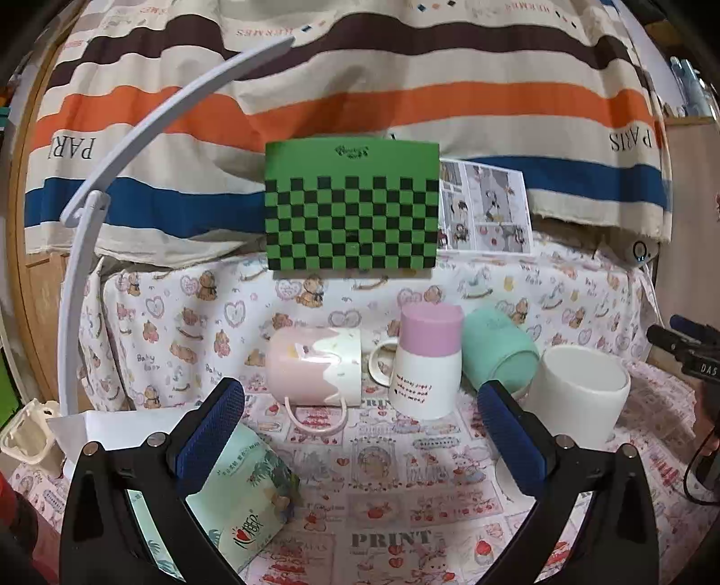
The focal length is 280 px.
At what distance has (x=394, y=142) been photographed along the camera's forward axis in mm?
239

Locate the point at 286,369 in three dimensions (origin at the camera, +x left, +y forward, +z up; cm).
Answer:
(6.8, 25.1, -6.5)

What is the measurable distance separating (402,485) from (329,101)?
42.4cm

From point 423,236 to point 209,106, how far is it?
313mm

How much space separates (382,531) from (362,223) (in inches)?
10.49

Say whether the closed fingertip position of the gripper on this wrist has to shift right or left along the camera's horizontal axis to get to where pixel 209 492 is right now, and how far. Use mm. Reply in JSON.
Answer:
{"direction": "left", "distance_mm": 89}

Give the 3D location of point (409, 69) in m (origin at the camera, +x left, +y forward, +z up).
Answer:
(-0.084, 0.330, 0.377)

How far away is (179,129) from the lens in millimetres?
236

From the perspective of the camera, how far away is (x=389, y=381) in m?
0.318

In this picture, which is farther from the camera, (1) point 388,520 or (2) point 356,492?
(2) point 356,492

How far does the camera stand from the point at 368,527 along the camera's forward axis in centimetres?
14.6

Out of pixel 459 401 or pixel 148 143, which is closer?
pixel 148 143

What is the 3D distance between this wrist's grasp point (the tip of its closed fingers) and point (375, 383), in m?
0.211

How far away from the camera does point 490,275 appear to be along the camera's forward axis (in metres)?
0.309

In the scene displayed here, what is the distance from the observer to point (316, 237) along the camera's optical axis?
0.881ft

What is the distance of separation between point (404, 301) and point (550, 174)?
37.1 centimetres

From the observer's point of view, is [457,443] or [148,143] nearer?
[148,143]

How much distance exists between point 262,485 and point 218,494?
3.2 cm

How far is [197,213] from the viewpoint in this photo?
11.75 inches

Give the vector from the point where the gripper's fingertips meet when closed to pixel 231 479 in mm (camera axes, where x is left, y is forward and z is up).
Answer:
(81, 6, -79)

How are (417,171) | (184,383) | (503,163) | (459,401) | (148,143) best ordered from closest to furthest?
(148,143)
(417,171)
(459,401)
(184,383)
(503,163)

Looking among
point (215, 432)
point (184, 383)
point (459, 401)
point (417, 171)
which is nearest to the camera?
point (215, 432)

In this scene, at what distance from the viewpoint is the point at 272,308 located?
301 mm

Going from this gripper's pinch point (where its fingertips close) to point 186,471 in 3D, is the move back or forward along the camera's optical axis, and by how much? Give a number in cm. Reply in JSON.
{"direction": "back", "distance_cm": 7.3}

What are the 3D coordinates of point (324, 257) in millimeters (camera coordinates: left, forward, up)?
(34, 276, 44)

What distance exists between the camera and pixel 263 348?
30.9 centimetres

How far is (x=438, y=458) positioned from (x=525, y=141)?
0.506 m
